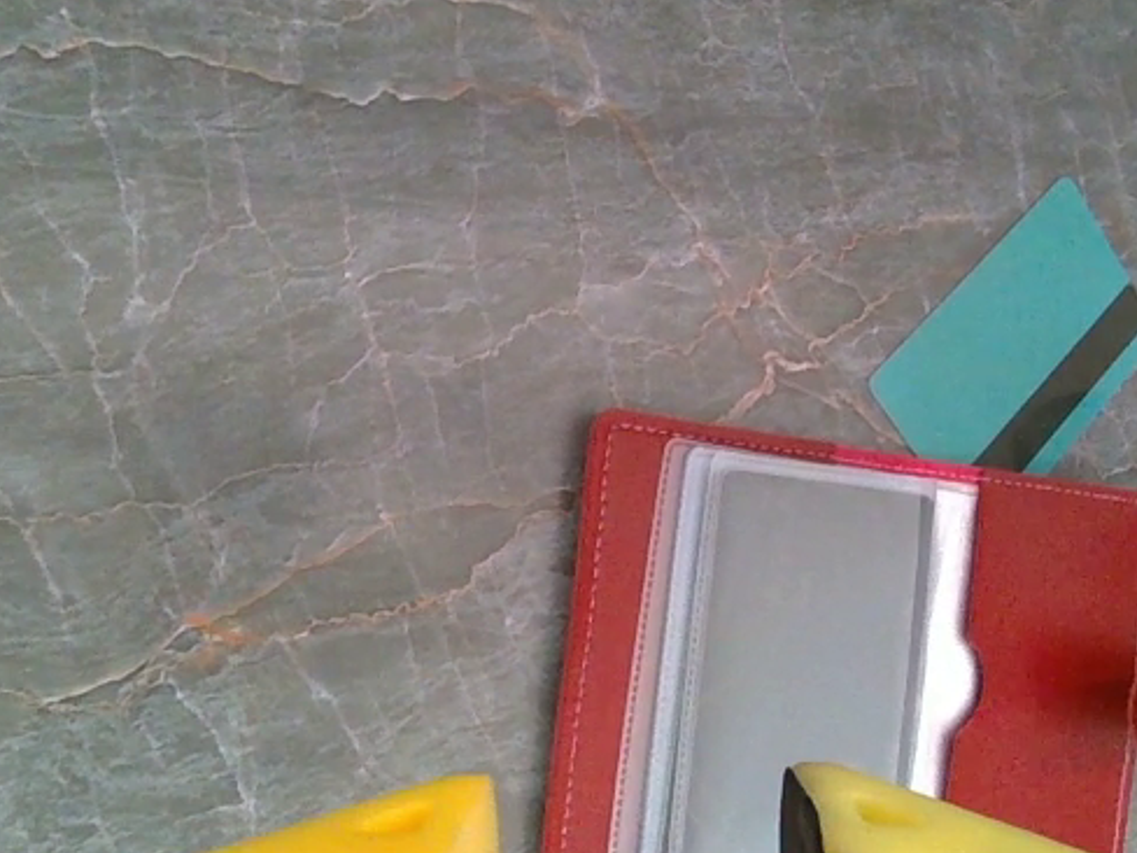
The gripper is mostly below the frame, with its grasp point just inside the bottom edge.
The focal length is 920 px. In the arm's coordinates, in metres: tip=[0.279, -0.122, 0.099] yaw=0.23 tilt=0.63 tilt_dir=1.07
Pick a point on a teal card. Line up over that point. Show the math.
Teal card: at (1028, 346)
Where the gripper would land: (440, 661)
Error right in the image ≈ 0.149 m
Error up in the image ≈ 0.066 m
Image right, in the arm's axes = (cos(yaw), sin(yaw)) = (cos(0.23), sin(0.23)) = (0.974, 0.228)
Image up, in the arm's axes = (-sin(yaw), cos(yaw)) = (-0.228, 0.974)
Move = error right · image right + error up · image up = 0.149 · (0.974, 0.228) + 0.066 · (-0.228, 0.974) = (0.130, 0.098) m
New position = tip + move = (0.279, -0.122) + (0.130, 0.098) = (0.409, -0.024) m
Length of the move = √(0.130² + 0.098²) = 0.163 m
Lined up before the move (within 0.02 m)? 0.163 ≥ 0.02, so no
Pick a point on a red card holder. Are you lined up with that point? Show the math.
Red card holder: at (1070, 700)
Where the gripper would land: (440, 661)
Error right in the image ≈ 0.156 m
Error up in the image ≈ -0.023 m
Image right, in the arm's axes = (cos(yaw), sin(yaw)) = (cos(0.23), sin(0.23)) = (0.974, 0.228)
Image up, in the arm's axes = (-sin(yaw), cos(yaw)) = (-0.228, 0.974)
Move = error right · image right + error up · image up = 0.156 · (0.974, 0.228) + (-0.023) · (-0.228, 0.974) = (0.157, 0.013) m
New position = tip + move = (0.279, -0.122) + (0.157, 0.013) = (0.436, -0.109) m
Length of the move = √(0.157² + 0.013²) = 0.158 m
Lined up (within 0.02 m)? 0.158 ≥ 0.02, so no
